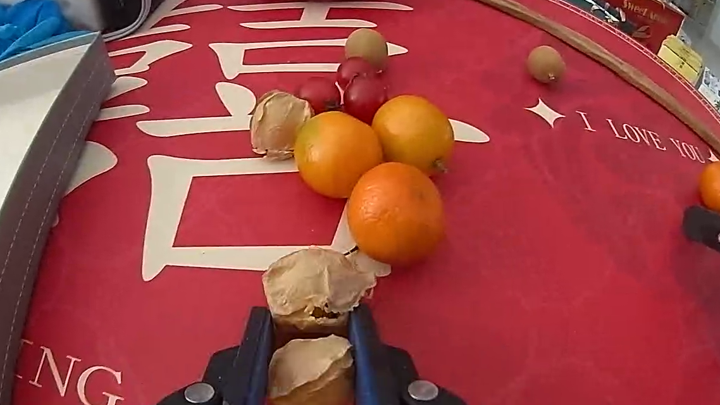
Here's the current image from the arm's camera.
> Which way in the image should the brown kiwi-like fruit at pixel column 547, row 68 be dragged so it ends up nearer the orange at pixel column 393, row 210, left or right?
left
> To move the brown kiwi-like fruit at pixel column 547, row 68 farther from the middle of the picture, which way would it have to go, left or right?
right
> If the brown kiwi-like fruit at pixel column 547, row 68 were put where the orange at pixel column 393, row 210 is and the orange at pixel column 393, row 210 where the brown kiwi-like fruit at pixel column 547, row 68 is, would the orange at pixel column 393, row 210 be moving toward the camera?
no
